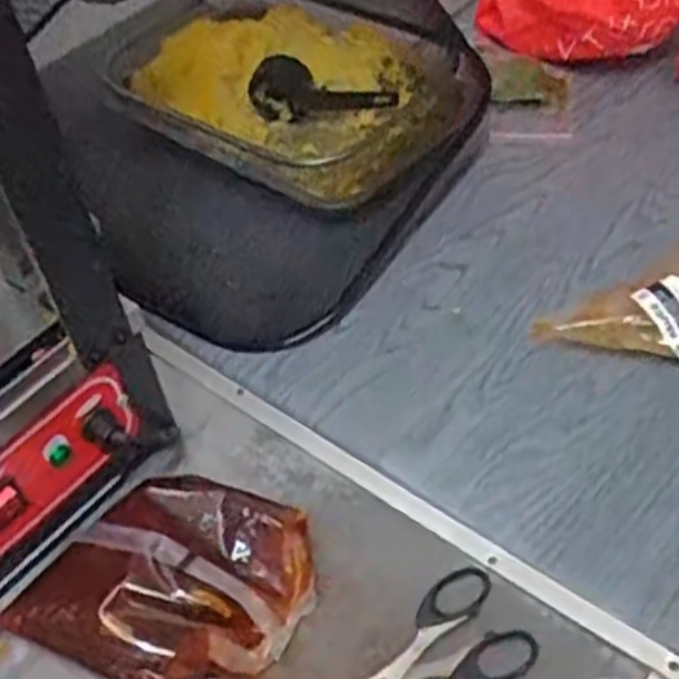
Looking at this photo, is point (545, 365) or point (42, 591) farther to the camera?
point (545, 365)

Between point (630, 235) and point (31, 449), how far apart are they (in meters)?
0.473

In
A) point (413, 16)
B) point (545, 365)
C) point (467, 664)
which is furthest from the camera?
point (413, 16)

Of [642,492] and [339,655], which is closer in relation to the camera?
[339,655]

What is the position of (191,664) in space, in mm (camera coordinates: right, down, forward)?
(-83, 181, 520)

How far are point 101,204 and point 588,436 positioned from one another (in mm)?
429

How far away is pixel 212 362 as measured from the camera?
27.16 inches

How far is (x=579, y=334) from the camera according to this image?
25.73 inches

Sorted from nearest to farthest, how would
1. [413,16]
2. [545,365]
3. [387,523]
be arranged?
[387,523], [545,365], [413,16]

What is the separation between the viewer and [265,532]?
557 mm

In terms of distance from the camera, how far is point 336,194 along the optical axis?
2.519 ft

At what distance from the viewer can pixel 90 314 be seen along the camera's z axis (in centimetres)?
57.9

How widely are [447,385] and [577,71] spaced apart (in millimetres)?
384

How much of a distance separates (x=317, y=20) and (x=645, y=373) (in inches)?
18.25

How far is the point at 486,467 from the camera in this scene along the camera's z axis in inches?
23.95

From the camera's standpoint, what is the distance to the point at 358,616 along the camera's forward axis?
1.796 ft

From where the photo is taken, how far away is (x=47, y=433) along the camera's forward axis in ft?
1.812

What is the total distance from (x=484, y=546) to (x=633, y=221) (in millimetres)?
324

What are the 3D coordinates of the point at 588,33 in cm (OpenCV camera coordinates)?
(22.1, -27.2, 84.2)

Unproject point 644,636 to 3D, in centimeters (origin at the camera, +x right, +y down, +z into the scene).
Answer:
(17.2, 16.7, 51.9)

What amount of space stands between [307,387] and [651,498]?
0.242 m

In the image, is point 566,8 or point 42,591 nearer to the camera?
point 42,591

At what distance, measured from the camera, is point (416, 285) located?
0.732 meters
